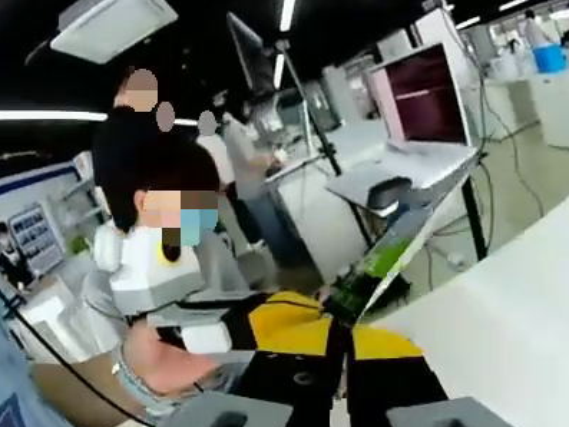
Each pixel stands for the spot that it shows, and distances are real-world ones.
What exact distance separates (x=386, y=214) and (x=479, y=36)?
474.0 centimetres

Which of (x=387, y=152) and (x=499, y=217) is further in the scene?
(x=499, y=217)

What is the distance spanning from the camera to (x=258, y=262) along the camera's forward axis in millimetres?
1861

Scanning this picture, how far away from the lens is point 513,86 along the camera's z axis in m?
2.408

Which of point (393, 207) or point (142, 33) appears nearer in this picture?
point (393, 207)

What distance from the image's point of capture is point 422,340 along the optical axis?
35.9cm

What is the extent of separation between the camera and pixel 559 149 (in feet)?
6.297

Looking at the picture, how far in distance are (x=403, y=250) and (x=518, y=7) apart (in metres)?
5.593

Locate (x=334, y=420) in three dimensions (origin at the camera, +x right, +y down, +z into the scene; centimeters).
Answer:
(4.9, 25.8, 30.8)

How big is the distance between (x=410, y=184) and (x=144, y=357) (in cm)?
50.3

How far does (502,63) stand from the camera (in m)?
2.263

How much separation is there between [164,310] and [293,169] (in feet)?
3.879

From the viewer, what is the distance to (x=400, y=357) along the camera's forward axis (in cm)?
8.0

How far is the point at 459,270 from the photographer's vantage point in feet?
4.841

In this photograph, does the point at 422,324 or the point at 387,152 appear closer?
the point at 422,324

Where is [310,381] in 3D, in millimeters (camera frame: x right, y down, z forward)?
(5, 43, 69)

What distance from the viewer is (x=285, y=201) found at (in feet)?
5.724
